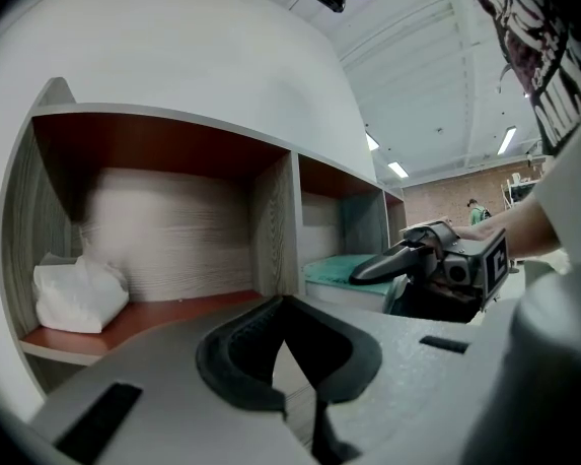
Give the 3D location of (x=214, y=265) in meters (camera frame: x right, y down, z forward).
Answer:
(-0.126, 0.056, 0.236)

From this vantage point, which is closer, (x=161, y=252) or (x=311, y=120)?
(x=161, y=252)

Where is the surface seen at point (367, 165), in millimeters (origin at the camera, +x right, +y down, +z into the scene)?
(361, -303, 638)

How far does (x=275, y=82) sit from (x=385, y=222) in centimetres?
50.2

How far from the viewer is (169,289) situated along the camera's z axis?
189mm

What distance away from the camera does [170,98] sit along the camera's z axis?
177mm

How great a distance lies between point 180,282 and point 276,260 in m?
0.15

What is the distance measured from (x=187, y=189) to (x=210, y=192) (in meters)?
0.04

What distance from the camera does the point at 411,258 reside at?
158 mm

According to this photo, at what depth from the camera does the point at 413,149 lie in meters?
2.70

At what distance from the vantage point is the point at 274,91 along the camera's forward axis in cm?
32.6

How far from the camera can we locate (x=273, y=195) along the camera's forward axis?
20.9 centimetres

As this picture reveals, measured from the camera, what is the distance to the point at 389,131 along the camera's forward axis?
2.19m

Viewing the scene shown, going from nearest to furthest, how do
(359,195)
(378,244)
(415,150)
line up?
(378,244) < (359,195) < (415,150)

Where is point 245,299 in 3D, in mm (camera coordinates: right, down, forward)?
(-70, 107, 230)

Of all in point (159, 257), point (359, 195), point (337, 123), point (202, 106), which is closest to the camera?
point (159, 257)

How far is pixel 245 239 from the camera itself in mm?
273

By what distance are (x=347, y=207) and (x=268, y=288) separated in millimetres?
343

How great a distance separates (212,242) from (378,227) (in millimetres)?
391

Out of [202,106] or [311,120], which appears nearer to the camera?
[202,106]

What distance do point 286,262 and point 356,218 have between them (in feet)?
1.05

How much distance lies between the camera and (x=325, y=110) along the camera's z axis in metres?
0.47

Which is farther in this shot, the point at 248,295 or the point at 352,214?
the point at 352,214
